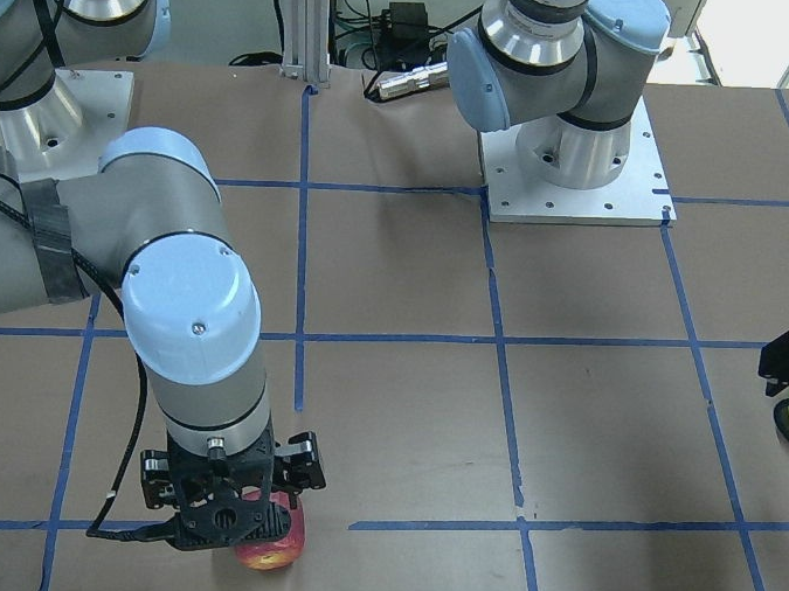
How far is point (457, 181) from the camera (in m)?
1.107
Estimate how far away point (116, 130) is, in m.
1.112
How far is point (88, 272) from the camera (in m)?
0.520
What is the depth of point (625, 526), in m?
0.871
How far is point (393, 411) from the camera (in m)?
0.931
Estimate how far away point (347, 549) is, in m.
0.840
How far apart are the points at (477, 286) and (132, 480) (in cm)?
47.9
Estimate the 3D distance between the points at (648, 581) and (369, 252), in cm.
51.4
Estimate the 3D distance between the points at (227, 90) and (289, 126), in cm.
11.3
